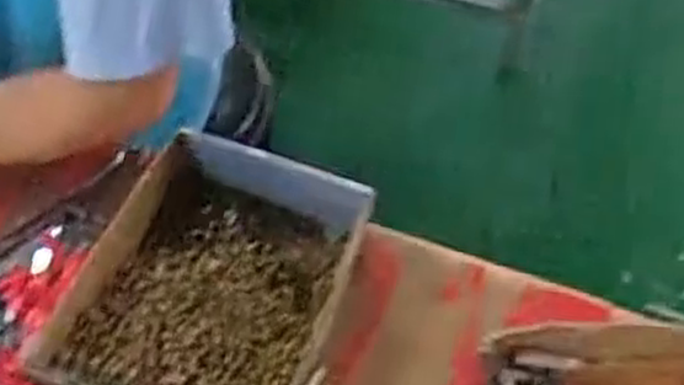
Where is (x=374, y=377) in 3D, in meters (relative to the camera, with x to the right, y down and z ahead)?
(0.024, 0.143, 0.785)

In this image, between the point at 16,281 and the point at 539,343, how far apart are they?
1.373 feet

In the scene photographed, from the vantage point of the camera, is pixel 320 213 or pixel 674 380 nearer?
pixel 674 380

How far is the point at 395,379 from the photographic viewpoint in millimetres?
793

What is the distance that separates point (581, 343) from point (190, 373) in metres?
0.29

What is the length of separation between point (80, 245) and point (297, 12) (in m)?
1.24

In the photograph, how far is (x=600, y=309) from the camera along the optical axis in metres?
0.82

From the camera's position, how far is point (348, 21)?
2005 millimetres

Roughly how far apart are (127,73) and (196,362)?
0.25m

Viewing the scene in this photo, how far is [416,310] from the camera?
793 mm

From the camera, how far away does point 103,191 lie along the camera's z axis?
2.805ft

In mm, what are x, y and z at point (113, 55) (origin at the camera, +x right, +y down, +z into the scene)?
(-194, -115, 805)

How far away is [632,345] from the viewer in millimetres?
744

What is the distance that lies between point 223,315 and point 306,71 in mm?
1357

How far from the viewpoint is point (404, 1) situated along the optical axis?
199.2 cm

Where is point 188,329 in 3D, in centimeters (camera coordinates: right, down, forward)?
(-12.2, 10.7, 77.5)

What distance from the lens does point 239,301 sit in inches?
31.26

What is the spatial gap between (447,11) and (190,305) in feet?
4.43

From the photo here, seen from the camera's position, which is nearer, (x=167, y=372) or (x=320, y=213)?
(x=167, y=372)

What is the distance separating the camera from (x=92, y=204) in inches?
33.29
